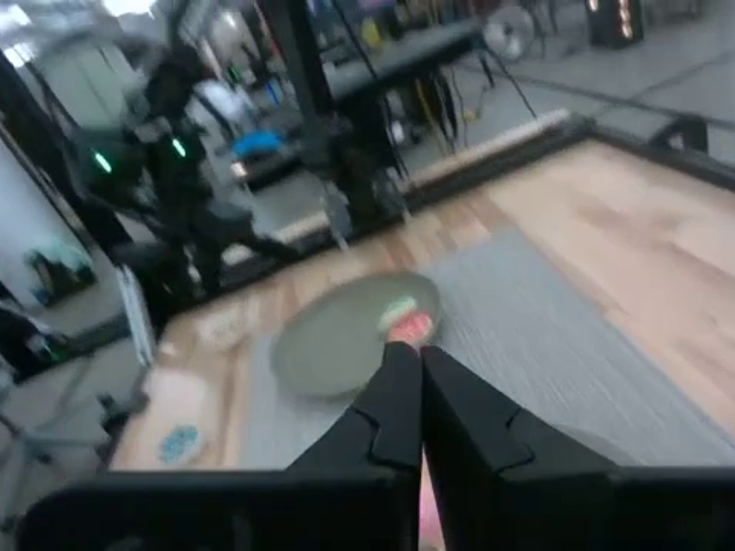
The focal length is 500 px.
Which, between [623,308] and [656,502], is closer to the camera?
[656,502]

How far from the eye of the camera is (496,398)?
0.08 meters

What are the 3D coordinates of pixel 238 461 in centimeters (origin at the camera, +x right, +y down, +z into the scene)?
(-12.0, 17.3, 46.0)

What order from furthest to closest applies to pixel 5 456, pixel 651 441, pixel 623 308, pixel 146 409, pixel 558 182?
pixel 5 456 → pixel 558 182 → pixel 146 409 → pixel 623 308 → pixel 651 441

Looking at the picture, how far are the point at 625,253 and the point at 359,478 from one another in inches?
21.01

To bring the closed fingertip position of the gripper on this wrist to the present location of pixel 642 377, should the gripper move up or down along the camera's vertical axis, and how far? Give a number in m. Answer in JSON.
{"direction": "down", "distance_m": 0.057}

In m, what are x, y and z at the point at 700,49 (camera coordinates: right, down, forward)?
(2.211, -1.500, 3.257)

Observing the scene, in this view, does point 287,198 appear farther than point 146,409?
Yes

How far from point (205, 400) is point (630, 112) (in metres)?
3.12

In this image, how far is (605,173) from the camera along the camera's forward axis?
25.53 inches

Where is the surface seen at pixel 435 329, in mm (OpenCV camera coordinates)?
(65, 52, 477)

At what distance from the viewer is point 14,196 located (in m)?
3.40

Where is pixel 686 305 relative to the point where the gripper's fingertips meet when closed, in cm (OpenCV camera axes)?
(25.6, 0.6, 30.1)

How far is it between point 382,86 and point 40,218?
3264mm

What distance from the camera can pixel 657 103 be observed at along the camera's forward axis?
286.1 cm

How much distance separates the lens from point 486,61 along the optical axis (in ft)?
15.44

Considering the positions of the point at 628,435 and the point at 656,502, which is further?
the point at 628,435

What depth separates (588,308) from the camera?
0.45m

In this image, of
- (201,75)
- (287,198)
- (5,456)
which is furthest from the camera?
(5,456)

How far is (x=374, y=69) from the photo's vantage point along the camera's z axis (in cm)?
127.6

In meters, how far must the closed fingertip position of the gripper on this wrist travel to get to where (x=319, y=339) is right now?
0.46

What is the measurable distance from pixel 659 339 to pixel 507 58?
4.90 meters

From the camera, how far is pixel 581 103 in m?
3.25

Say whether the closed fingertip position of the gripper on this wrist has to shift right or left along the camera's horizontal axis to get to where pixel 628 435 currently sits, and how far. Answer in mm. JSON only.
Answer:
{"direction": "right", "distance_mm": 166}

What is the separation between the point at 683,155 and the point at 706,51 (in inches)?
135.18

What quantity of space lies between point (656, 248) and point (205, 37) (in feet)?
1.77

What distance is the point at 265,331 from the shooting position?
648 millimetres
